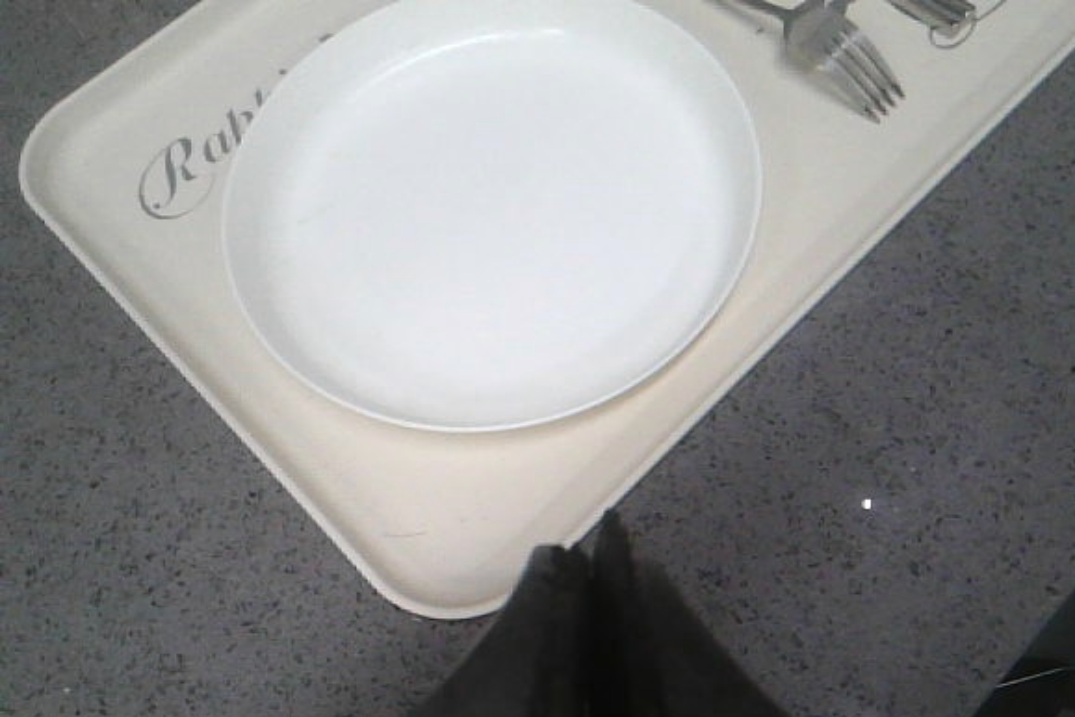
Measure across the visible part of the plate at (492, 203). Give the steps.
Physical span ≈ 18.3 cm
Opposite edges: (223, 215), (756, 215)
Span in pixels = 756 - 223 = 533 px
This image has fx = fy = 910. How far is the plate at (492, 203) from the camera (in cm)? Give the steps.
Distance from the camera = focal length * physical span / span in pixels = 910 * 18.3 / 533 = 31.2 cm
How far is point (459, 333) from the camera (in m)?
0.31
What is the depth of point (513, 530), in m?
0.28
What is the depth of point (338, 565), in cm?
28.4
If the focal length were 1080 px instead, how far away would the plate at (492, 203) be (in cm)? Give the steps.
Distance from the camera = focal length * physical span / span in pixels = 1080 * 18.3 / 533 = 37.1 cm
